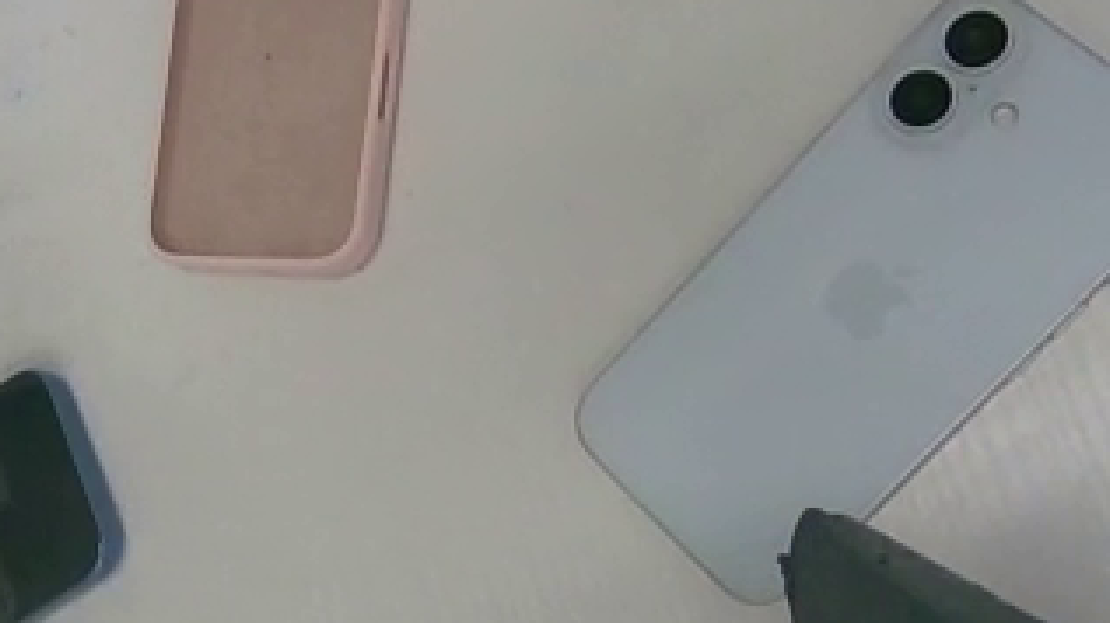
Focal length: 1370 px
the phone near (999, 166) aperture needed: 7.0 cm.
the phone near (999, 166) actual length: 14.5 cm.
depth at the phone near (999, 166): 31.0 cm.
